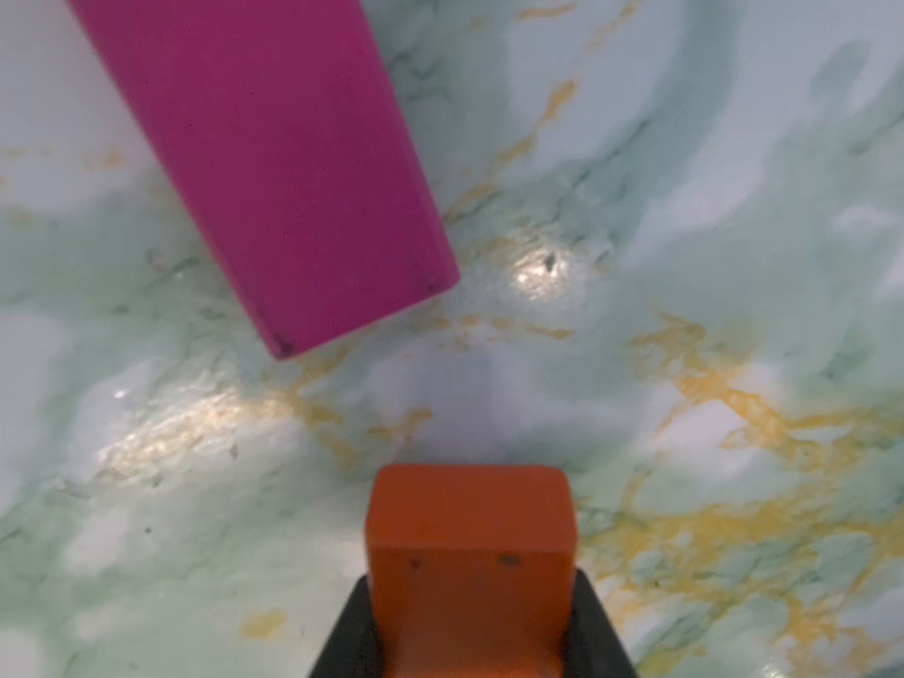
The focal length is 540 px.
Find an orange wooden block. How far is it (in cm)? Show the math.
Location: (467, 531)
Edges: (376, 623), (566, 626)
Size in the image = sqrt((566 - 376)^2 + (626 - 623)^2) = 190 px
True size: about 2.8 cm
Distance = focal length * true size / size in the image = 540 * 2.8 / 190 = 8.0 cm
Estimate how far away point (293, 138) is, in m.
0.063
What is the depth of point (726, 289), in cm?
10.0
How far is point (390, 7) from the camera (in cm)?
7.3
